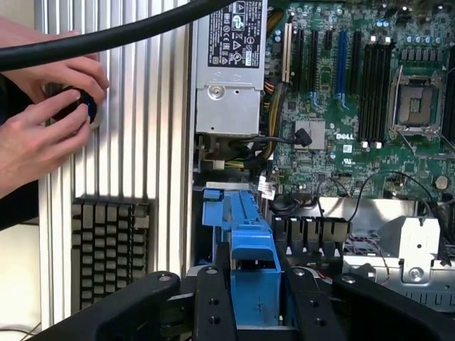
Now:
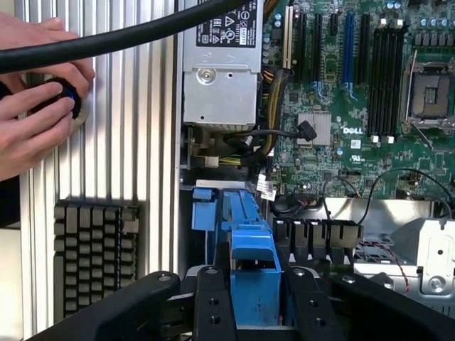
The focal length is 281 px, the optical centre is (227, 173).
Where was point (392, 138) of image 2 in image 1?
[379, 143]
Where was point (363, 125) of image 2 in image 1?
[354, 131]
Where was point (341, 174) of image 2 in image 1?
[334, 176]
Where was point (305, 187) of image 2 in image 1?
[301, 187]
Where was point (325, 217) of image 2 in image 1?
[318, 214]
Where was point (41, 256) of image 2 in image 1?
[58, 249]
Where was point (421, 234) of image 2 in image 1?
[403, 230]
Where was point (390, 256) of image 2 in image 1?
[376, 249]
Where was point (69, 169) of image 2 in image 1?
[84, 169]
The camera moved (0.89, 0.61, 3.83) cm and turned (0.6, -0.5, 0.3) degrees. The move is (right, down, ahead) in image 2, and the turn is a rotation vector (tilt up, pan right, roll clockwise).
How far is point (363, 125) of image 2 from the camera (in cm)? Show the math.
Match in image 1: (354, 131)
Lens distortion: small
With the camera's turn undone = (354, 131) rotated by (-0.6, 0.5, -0.3) degrees = (357, 133)
Shift in y = 133 - 125 = 8 px, too small to triangulate
Depth by eye: about 38.3 cm
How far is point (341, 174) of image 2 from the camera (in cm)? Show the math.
Match in image 1: (334, 176)
Lens distortion: small
With the camera's turn undone = (334, 176) rotated by (-0.6, 0.5, -0.3) degrees = (337, 178)
Shift in x = 337 - 341 = -4 px, too small to triangulate
Depth by eye: about 39.0 cm
